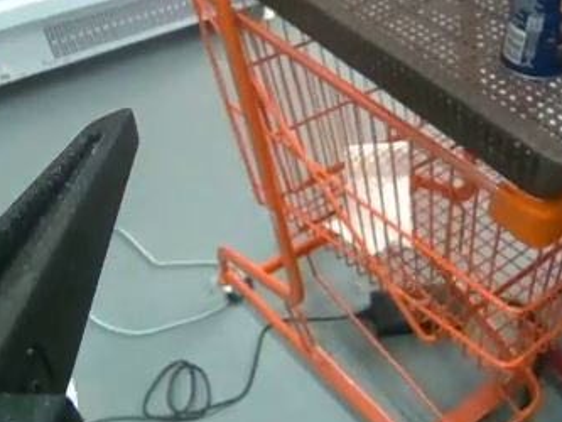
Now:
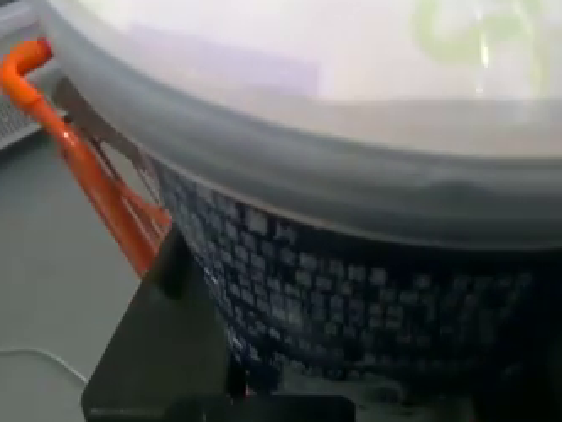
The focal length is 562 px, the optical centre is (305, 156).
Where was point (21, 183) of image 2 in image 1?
[118, 85]
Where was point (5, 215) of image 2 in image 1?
[101, 109]
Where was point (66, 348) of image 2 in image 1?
[138, 229]
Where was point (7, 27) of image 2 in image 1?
out of view
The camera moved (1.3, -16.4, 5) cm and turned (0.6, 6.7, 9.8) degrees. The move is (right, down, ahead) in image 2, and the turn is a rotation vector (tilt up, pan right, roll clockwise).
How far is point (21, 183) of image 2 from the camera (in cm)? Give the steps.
Match in image 1: (118, 85)
Lens distortion: small
With the camera's turn undone = (118, 85) rotated by (-0.6, -6.7, -9.8) degrees = (33, 128)
Disparity in y = 128 - 183 = -55 px
Pixels from centre = 128 - 156 = -28 px
Depth = (focal length * move down - pixels from centre * move ahead) / disparity = (562 * (-16.4) - (-28) * 5) / (-55) = (-9216.8 - (-140)) / (-55) = -9076.8 / (-55) = 165.0 cm
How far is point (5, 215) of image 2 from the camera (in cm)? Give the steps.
Match in image 1: (101, 109)
Lens distortion: small
With the camera's turn undone = (101, 109) rotated by (-0.6, -6.7, -9.8) degrees = (18, 156)
Disparity in y = 156 - 215 = -59 px
Pixels from centre = 156 - 156 = 0 px
Depth = (focal length * move down - pixels from centre * move ahead) / disparity = (562 * (-16.4) - 0 * 5) / (-59) = (-9216.8 - 0) / (-59) = -9216.8 / (-59) = 156.2 cm
